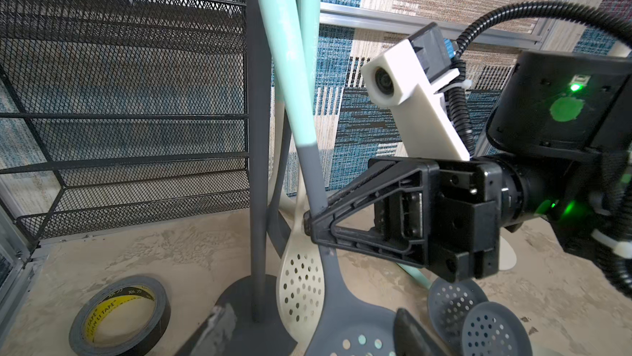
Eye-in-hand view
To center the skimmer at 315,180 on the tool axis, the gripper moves 0.2 cm to the right and 2.0 cm up.
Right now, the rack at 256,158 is 15.3 cm from the gripper tips.
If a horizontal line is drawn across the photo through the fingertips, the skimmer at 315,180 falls above it.
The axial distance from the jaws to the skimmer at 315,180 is 7.3 cm.
